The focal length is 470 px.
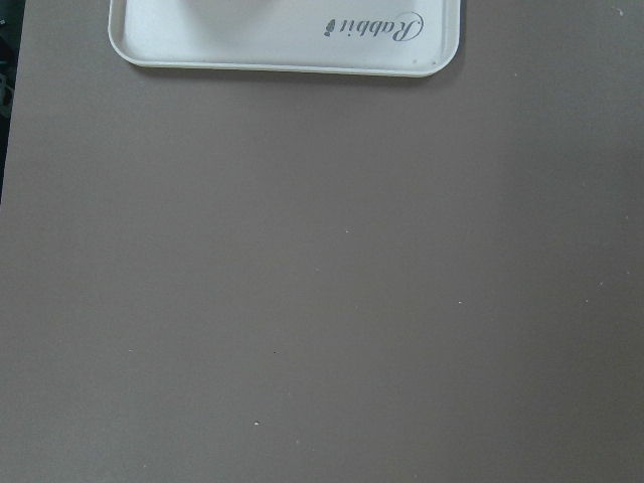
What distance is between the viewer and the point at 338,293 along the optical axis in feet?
1.304

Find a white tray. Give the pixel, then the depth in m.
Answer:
(281, 45), 0.409 m

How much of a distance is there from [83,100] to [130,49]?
0.061 meters

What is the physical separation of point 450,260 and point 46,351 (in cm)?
35.3

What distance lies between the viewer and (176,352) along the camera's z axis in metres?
0.397

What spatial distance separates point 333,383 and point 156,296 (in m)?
0.168

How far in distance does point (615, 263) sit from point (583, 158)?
93 millimetres

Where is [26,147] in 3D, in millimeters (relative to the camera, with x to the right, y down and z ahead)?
(-260, -85, 410)

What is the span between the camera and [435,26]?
0.407 metres

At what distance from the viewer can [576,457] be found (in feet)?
1.269

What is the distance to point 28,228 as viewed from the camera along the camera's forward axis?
40.6 centimetres

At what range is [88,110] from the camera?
411mm

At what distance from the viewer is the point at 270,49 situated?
1.342 ft

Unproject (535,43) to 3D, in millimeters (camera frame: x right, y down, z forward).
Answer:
(185, -174, 405)

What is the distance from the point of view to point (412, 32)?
40.7cm
